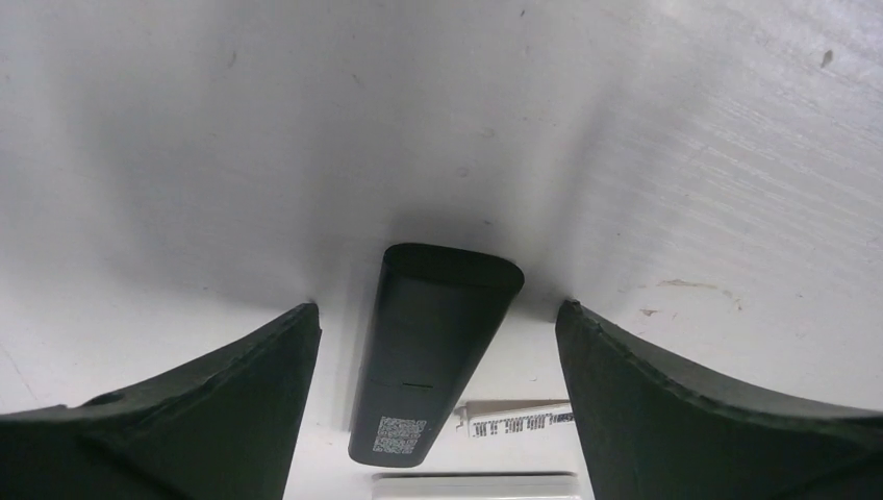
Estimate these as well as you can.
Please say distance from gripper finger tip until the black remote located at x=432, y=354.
1.6 centimetres.
